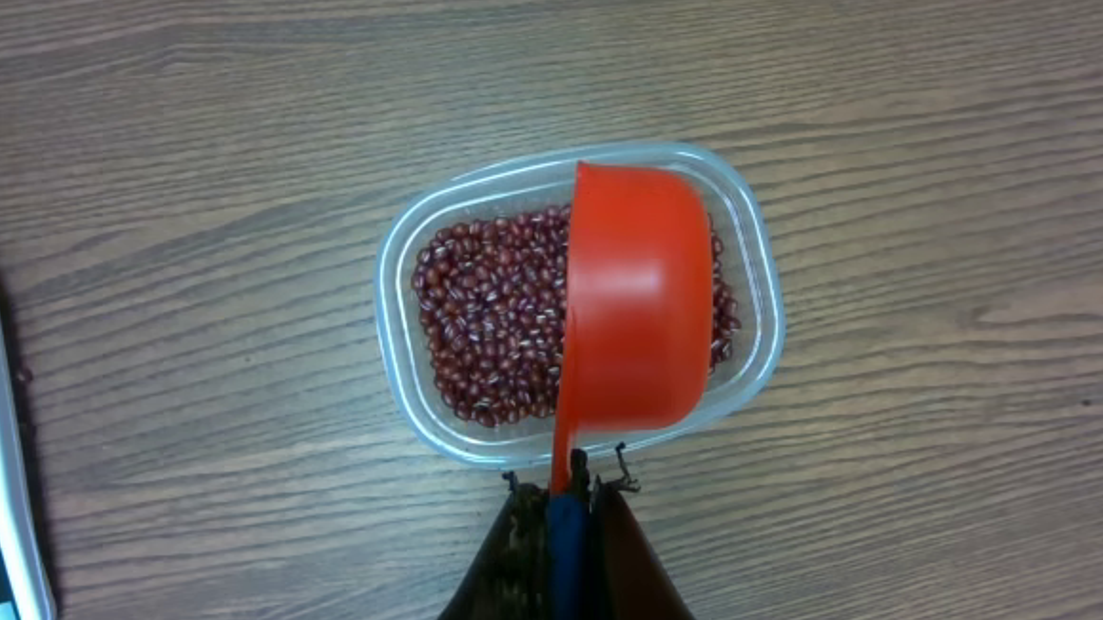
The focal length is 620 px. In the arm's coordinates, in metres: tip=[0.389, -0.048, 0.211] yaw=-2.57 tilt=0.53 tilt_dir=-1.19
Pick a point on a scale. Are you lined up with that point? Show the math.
Scale: at (16, 600)
Spot straight below the gripper: (541, 407)
Error right in the picture ≈ -0.224 m
Error up in the picture ≈ -0.084 m
Picture right, in the arm's axes = (cos(yaw), sin(yaw)) = (cos(-2.57), sin(-2.57)) = (-0.841, -0.541)
Picture up, in the arm's axes = (-sin(yaw), cos(yaw)) = (0.541, -0.841)
Move = error right · picture right + error up · picture up = -0.224 · (-0.841, -0.541) + (-0.084) · (0.541, -0.841) = (0.143, 0.192) m
New position = tip + move = (0.389, -0.048) + (0.143, 0.192) = (0.532, 0.144) m
Length of the move = √(0.143² + 0.192²) = 0.239 m
Lined up (within 0.02 m)? 0.239 ≥ 0.02, so no
